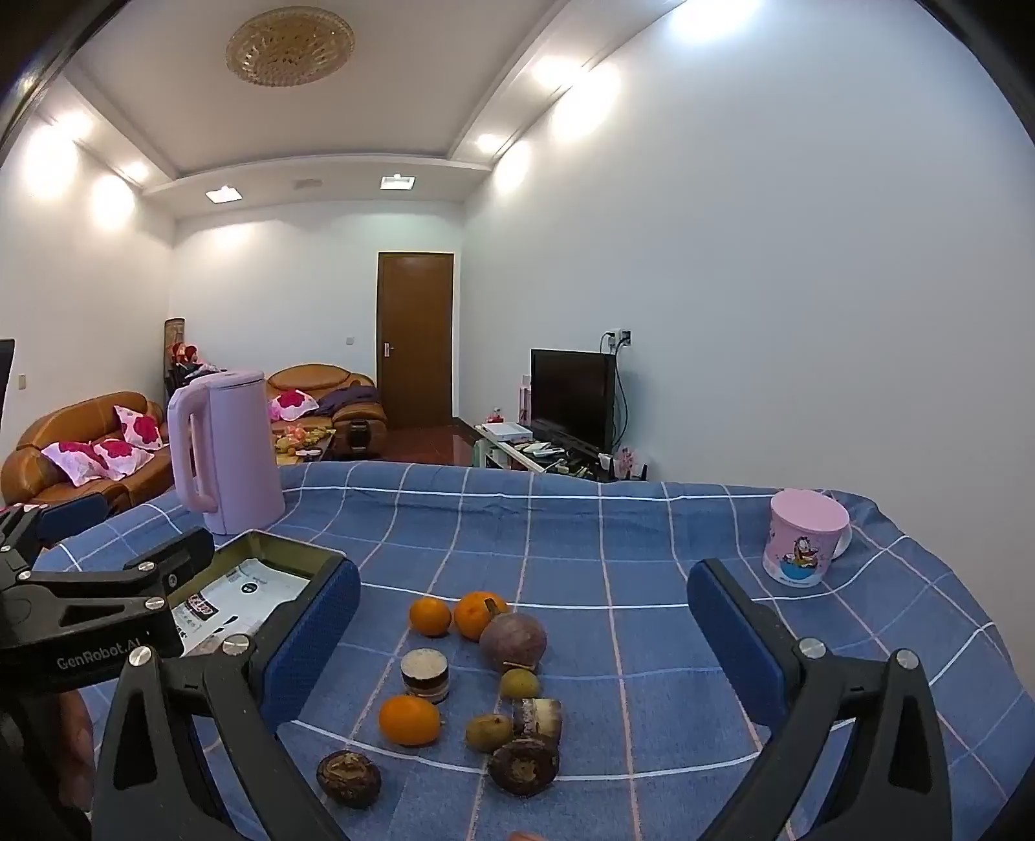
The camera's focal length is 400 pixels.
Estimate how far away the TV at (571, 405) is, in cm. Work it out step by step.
Actual size: about 47.6 cm
Opposite edges: (571, 447), (573, 351)
Apparent size = sqrt((573 - 571)^2 + (447 - 351)^2) = 96 px
Depth = focal length * actual size / apparent size = 400 * 47.6 / 96 = 198.3 cm
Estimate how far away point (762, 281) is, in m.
1.025
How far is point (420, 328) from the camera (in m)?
4.305
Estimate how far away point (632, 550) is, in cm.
45.2
